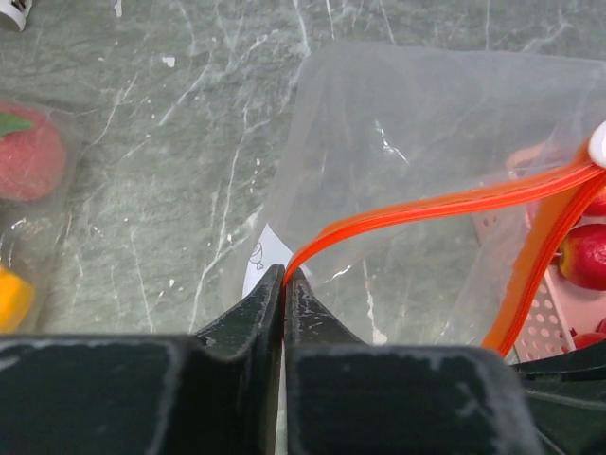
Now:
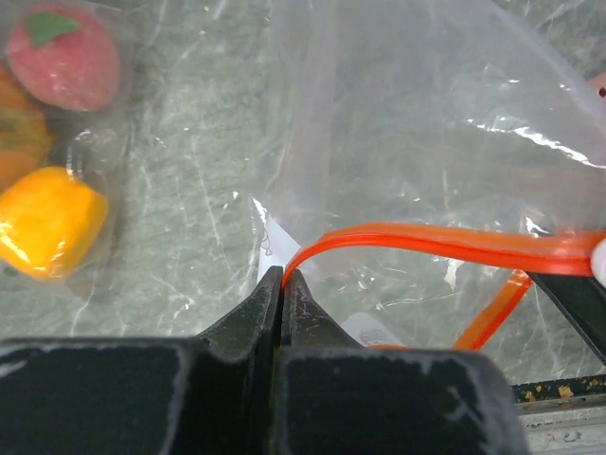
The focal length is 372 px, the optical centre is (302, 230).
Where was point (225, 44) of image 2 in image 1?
[169, 146]
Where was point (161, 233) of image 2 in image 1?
[90, 323]
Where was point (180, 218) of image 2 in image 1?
[112, 307]
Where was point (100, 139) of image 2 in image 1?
[33, 228]
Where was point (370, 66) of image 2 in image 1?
[297, 170]
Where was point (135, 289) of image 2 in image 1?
hidden
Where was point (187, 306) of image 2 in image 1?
hidden
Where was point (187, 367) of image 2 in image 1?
on the gripper
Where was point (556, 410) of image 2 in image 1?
out of view
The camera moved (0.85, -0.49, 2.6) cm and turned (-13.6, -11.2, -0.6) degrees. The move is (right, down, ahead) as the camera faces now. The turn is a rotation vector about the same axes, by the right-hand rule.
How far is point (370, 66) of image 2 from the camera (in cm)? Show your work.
In image 1: (297, 170)
Lens distortion: small
Corrected for the turn = (297, 170) rotated by (13.6, 11.2, 0.6) degrees = (374, 72)
Parallax in y = 72 - 66 = 6 px, too small to triangulate
Estimated depth ≈ 32.8 cm
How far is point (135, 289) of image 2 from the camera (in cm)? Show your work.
In image 1: hidden, so can't triangulate
Estimated depth ≈ 33.6 cm
